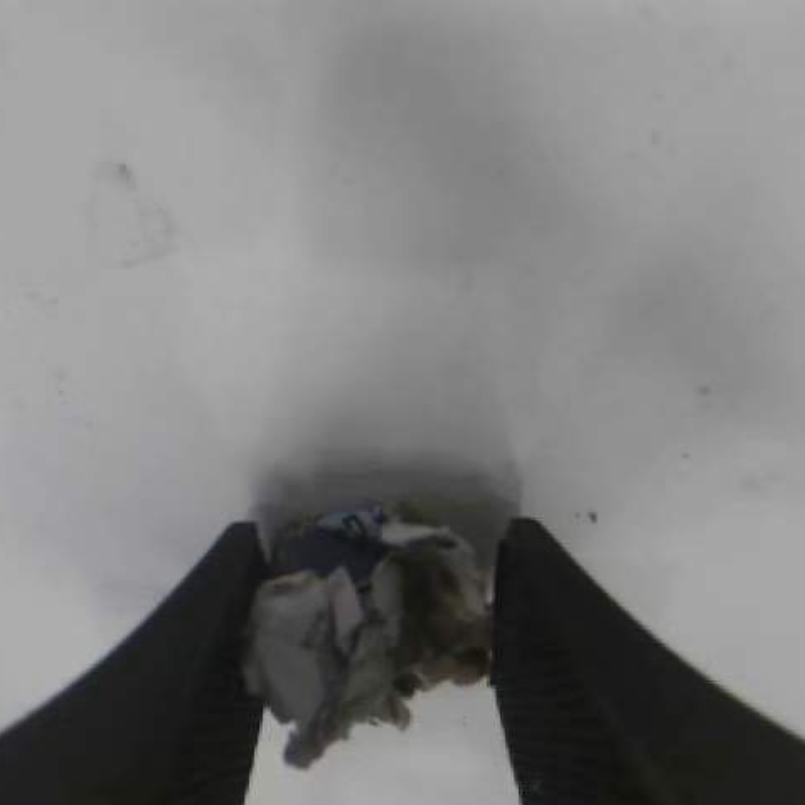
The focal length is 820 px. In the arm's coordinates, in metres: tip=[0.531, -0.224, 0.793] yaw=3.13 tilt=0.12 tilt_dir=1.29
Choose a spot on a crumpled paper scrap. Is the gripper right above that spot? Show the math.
Crumpled paper scrap: pixel (357, 632)
Where the gripper would land: (377, 545)
Offset right in the image ≈ -0.002 m
Offset up in the image ≈ 0.003 m
Image right, in the arm's axes = (cos(yaw), sin(yaw)) = (cos(3.13), sin(3.13)) = (-1.000, 0.012)
Image up, in the arm's axes = (-sin(yaw), cos(yaw)) = (-0.012, -1.000)
Move = offset right × image right + offset up × image up = -0.002 × (-1.000, 0.012) + 0.003 × (-0.012, -1.000) = (0.002, -0.003) m
Goal = tip + move = (0.531, -0.224) + (0.002, -0.003) = (0.533, -0.227) m
Length of the move = √(0.002² + (-0.003)²) = 0.004 m
Lined up (within 0.02 m)? 0.004 < 0.02, so yes
